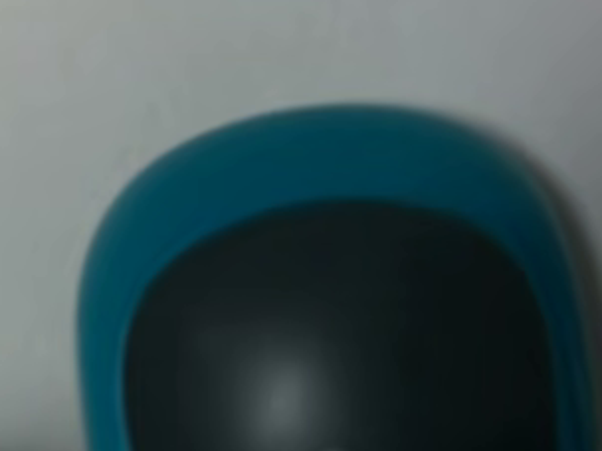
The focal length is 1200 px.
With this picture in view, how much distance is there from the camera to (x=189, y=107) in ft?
0.482

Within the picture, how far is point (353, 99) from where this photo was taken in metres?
0.148

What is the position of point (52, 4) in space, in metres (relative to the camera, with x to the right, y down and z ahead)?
(-0.029, -0.026, 0.144)

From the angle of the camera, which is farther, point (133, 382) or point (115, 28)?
point (115, 28)

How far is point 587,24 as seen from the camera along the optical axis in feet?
0.486

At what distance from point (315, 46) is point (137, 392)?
0.051m

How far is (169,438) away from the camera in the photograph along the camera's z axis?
11.7 cm

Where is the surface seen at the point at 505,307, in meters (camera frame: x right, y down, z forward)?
(0.020, 0.008, 0.119)

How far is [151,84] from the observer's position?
14.6cm

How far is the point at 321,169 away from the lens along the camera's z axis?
0.122 meters

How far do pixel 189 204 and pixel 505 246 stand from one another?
33mm

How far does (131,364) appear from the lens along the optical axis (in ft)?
0.393

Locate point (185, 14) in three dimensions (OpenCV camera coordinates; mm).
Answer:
(-14, -25, 145)

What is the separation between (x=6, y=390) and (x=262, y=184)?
0.052 m

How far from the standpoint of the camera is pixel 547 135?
0.493 ft

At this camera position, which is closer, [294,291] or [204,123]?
[294,291]

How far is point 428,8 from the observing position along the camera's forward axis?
0.481ft

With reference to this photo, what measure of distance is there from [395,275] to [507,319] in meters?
0.012

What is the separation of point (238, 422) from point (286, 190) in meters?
0.024

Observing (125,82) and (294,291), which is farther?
(125,82)

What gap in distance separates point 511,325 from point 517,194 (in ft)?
0.051
